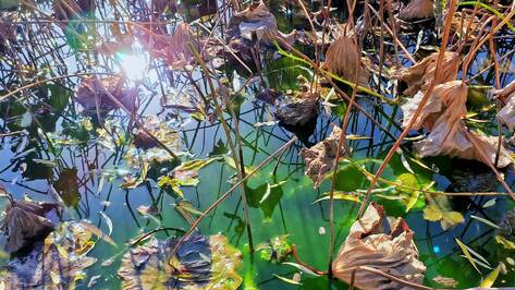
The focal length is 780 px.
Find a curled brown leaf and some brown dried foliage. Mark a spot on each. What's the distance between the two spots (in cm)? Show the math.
Curled brown leaf: pixel (381, 256), depth ≈ 184.9 cm
Brown dried foliage: pixel (450, 125), depth ≈ 215.9 cm
Difference in the image plane ≈ 39.5 cm
Depth difference = 215.9 - 184.9 = 31.0 cm
Total distance = √(difference in the image plane² + depth difference²) = √(39.5² + 31.0²) = 50.2 cm
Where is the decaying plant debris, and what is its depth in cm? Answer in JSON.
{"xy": [180, 275], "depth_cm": 195.0}
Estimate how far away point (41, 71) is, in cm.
283.2
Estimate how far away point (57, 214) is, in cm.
215.9
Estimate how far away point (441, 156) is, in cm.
227.5
